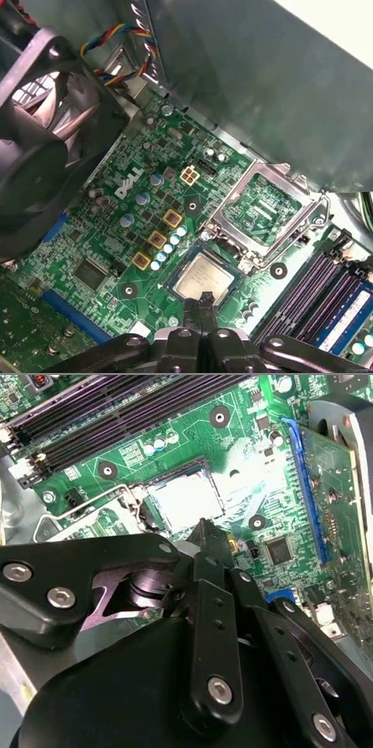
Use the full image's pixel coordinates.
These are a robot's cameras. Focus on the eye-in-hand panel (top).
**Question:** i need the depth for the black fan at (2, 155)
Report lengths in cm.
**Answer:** 10.4 centimetres.

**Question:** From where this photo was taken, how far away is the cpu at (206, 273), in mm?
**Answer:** 209 millimetres.

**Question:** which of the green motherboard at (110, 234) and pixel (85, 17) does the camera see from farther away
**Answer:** The green motherboard at (110, 234).

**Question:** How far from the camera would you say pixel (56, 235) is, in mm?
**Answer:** 218 millimetres.

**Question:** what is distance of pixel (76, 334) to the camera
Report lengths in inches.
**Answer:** 7.7 inches.

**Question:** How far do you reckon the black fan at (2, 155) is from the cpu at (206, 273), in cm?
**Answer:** 14.8 centimetres.

